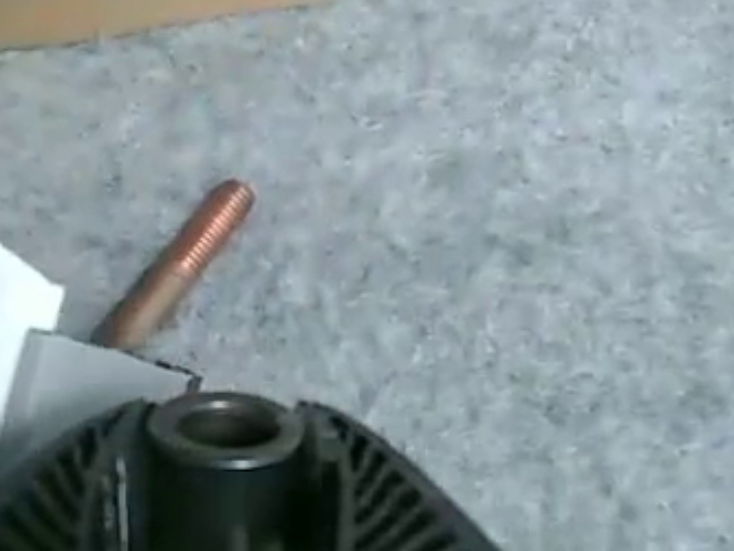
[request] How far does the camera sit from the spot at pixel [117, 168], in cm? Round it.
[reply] approx. 23 cm
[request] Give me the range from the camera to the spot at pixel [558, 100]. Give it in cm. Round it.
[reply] approx. 24 cm
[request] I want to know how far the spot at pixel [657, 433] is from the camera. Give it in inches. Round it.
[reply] approx. 8 in
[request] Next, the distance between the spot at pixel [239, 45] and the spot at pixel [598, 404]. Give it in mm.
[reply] approx. 124 mm
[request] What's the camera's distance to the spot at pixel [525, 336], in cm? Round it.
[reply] approx. 21 cm
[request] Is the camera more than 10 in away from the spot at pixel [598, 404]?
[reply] nope
